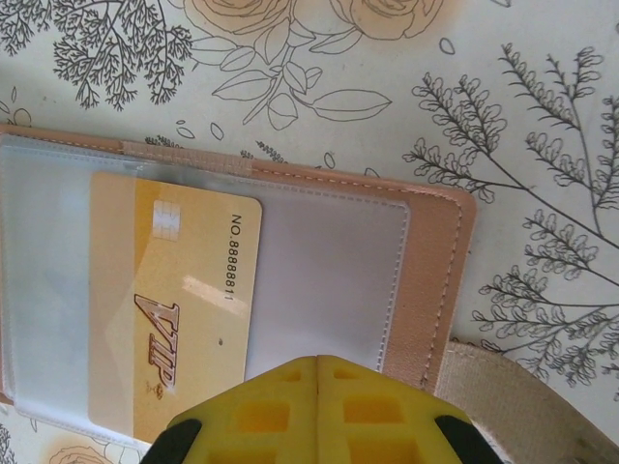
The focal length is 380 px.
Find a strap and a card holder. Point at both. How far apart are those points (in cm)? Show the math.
Strap: pixel (532, 422), depth ≈ 9.0 cm
Card holder: pixel (332, 246), depth ≈ 10.4 cm
Offset across the image ≈ 6.4 cm
Depth offset = 10.4 - 9.0 = 1.4 cm
Total distance = sqrt(offset across the image^2 + depth offset^2) = sqrt(6.4^2 + 1.4^2) = 6.6 cm
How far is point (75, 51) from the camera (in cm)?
11.7
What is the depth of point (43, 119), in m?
0.124
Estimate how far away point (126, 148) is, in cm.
11.7
